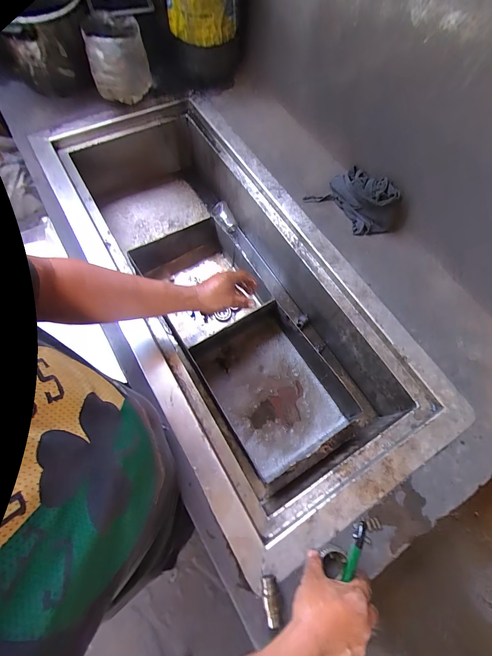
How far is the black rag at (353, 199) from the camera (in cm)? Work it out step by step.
Edges: (303, 201), (401, 196)
Actual size ≈ 24.6 cm
Size in pixels = √((401 - 303)² + (201 - 196)²) = 98 px
Focal length ≈ 310 px
Depth = focal length × actual size / size in pixels = 310 × 24.6 / 98 = 77.8 cm
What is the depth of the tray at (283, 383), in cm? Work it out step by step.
Edges: (236, 322), (313, 455)
Actual size ≈ 38.5 cm
Size in pixels = √((313 - 236)² + (455 - 322)²) = 154 px
Depth = focal length × actual size / size in pixels = 310 × 38.5 / 154 = 77.5 cm
